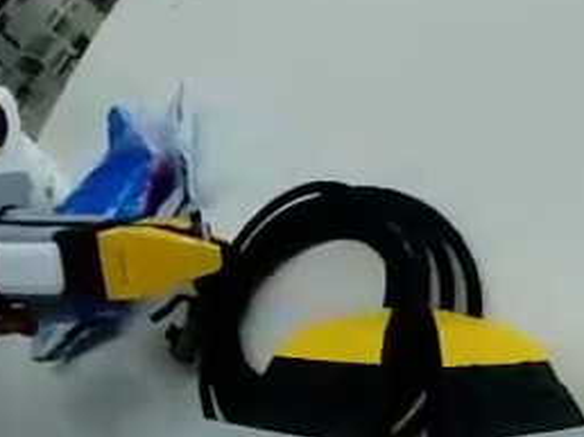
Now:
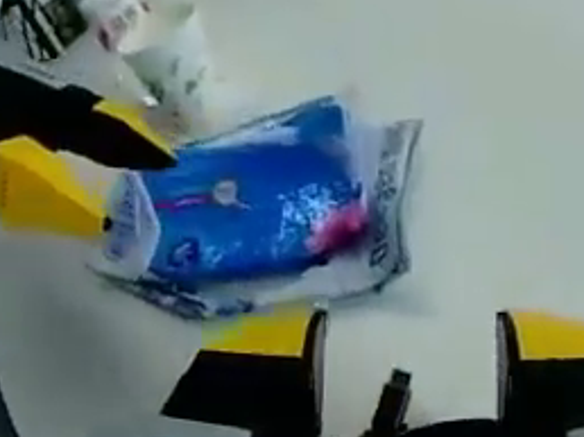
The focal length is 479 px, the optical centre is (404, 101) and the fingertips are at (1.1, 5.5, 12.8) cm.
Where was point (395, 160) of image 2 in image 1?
[182, 138]
